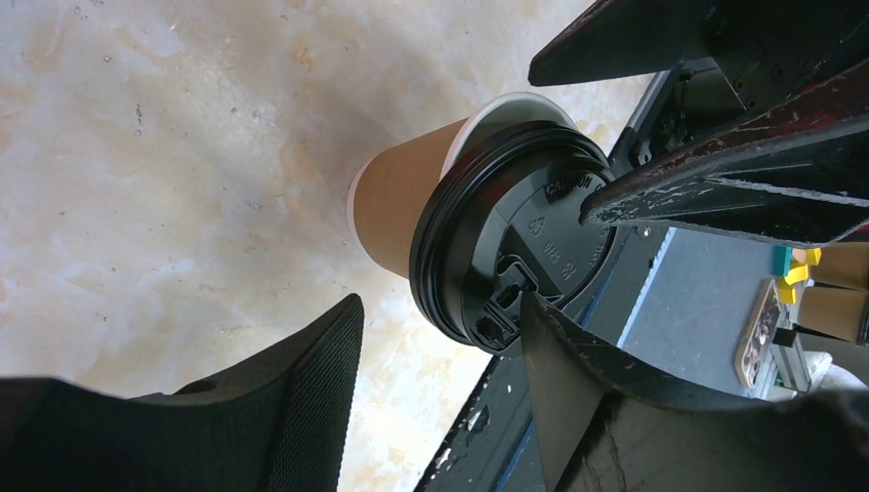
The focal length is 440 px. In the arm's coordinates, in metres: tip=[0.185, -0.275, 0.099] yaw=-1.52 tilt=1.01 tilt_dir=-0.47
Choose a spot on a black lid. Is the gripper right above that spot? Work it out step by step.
Black lid: at (505, 243)
Spot straight below the gripper: (441, 303)
Error right in the image ~ 0.010 m
Error up in the image ~ 0.021 m
Image right, in the arm's axes = (cos(yaw), sin(yaw)) = (cos(-1.52), sin(-1.52)) = (0.051, -0.999)
Image up, in the arm's axes = (-sin(yaw), cos(yaw)) = (0.999, 0.051)
Move = error right * image right + error up * image up = 0.010 * (0.051, -0.999) + 0.021 * (0.999, 0.051) = (0.021, -0.009) m
Target = tip + move = (0.185, -0.275) + (0.021, -0.009) = (0.206, -0.284) m
Distance to move = sqrt(0.021**2 + (-0.009)**2) = 0.023 m
Lined up (within 0.02 m)? 0.023 >= 0.02, so no
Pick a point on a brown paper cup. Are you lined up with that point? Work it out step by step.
Brown paper cup: at (397, 181)
Spot straight below the gripper: (441, 303)
Error right in the image ~ 0.001 m
Error up in the image ~ 0.043 m
Image right, in the arm's axes = (cos(yaw), sin(yaw)) = (cos(-1.52), sin(-1.52)) = (0.051, -0.999)
Image up, in the arm's axes = (-sin(yaw), cos(yaw)) = (0.999, 0.051)
Move = error right * image right + error up * image up = 0.001 * (0.051, -0.999) + 0.043 * (0.999, 0.051) = (0.043, 0.001) m
Target = tip + move = (0.185, -0.275) + (0.043, 0.001) = (0.228, -0.274) m
Distance to move = sqrt(0.043**2 + 0.001**2) = 0.043 m
Lined up (within 0.02 m)? 0.043 >= 0.02, so no
